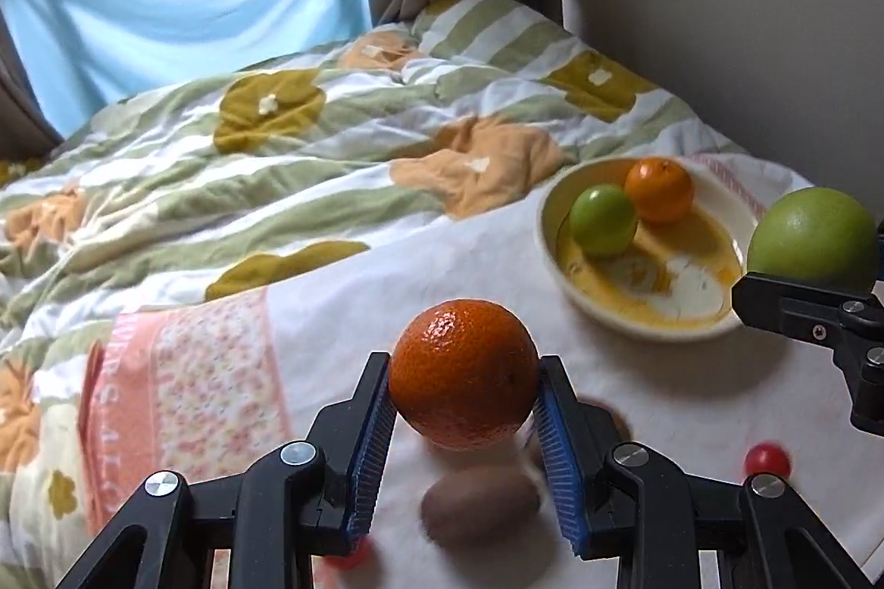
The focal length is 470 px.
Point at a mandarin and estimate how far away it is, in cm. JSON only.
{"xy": [466, 361], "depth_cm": 9.7}
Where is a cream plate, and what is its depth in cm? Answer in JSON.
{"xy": [667, 286], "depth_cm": 33.5}
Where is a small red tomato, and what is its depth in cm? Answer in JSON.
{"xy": [769, 456], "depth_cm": 21.6}
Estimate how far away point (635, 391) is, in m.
0.284
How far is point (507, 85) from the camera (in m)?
0.851
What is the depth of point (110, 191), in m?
0.739
